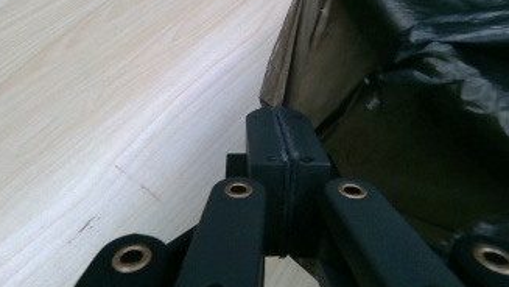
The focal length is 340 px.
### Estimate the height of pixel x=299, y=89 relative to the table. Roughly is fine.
Approximately 5 inches

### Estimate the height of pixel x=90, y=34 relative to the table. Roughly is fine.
Approximately 0 inches

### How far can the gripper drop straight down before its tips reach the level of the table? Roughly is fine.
Approximately 6 inches

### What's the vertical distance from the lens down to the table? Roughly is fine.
Approximately 10 inches

